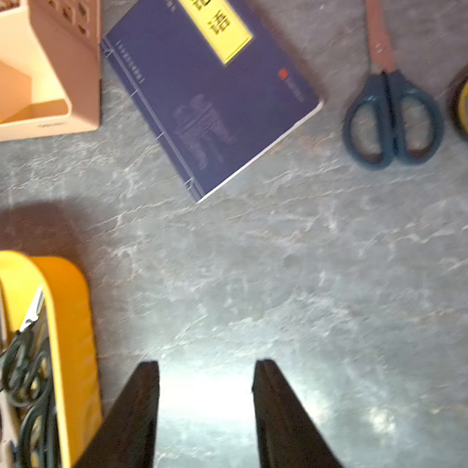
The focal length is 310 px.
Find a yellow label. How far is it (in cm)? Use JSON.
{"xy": [221, 26], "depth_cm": 27.0}
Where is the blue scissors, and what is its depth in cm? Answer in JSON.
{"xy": [390, 88], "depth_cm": 23.4}
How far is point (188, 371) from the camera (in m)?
0.275
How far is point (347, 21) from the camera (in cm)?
25.3
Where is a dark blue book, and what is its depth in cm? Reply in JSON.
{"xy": [221, 92], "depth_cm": 26.9}
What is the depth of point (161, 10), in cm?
28.8
